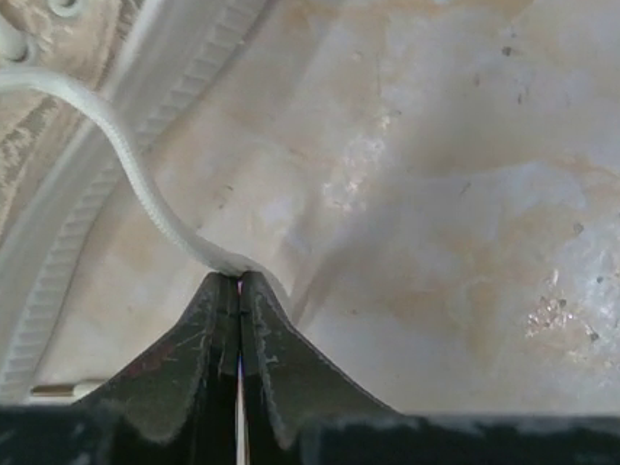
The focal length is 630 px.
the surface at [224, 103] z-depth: 17.4 cm
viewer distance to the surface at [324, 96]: 16.6 cm
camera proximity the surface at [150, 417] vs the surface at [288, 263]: the surface at [150, 417]
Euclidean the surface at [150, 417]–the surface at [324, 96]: 11.5 cm
